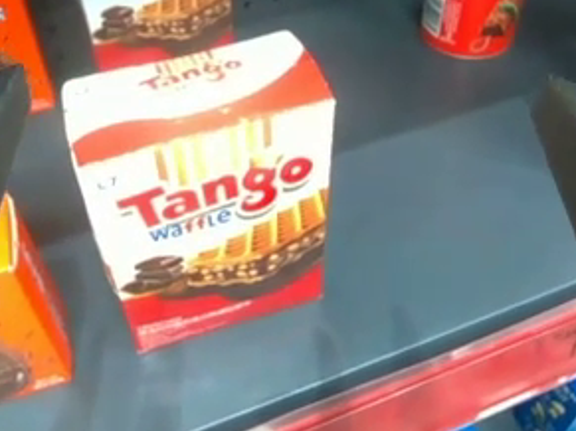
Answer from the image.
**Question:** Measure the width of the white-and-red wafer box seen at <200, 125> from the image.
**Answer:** 9.8 cm

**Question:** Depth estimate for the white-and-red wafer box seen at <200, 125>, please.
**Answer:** 23.4 cm

